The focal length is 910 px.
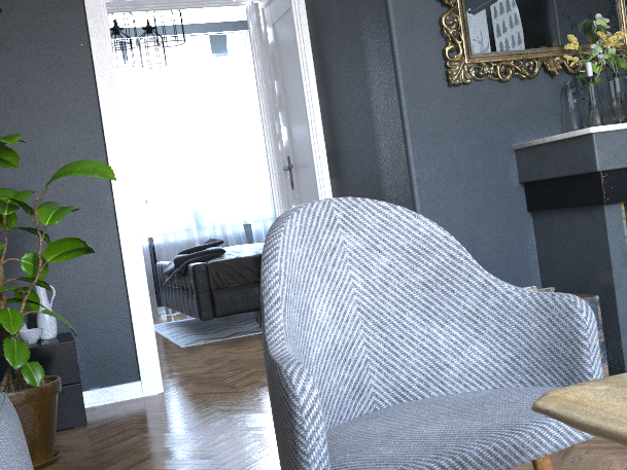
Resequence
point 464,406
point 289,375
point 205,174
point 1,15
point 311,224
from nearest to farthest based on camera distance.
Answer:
point 289,375 < point 464,406 < point 311,224 < point 1,15 < point 205,174

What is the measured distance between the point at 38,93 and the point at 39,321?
44.7 inches

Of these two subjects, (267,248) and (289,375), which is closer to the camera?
(289,375)

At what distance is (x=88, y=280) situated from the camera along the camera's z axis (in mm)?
4603

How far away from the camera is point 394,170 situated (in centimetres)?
405

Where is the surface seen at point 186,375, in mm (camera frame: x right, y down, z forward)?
(-701, 783, 5104)

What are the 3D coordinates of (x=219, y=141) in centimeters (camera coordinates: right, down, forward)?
(-95, -96, 939)

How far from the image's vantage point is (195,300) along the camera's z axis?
6.57m

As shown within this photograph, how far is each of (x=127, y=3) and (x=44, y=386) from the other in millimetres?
2948

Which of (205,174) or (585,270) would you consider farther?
(205,174)

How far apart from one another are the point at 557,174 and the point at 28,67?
2.60 m

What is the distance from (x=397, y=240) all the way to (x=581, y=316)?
1.23ft

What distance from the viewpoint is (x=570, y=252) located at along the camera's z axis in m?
3.79

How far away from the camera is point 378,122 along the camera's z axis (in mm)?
4157

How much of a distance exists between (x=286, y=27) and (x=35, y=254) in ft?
7.94

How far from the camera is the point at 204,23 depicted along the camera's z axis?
9.64 meters

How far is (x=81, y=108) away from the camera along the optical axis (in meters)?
4.61

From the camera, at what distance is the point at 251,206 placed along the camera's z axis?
9.51m

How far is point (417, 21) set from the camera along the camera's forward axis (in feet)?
12.8

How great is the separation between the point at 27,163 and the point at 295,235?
3.21 m

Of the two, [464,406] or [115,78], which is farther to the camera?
[115,78]

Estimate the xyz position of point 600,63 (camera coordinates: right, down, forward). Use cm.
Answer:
(133, -80, 417)

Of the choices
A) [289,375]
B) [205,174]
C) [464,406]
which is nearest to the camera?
[289,375]
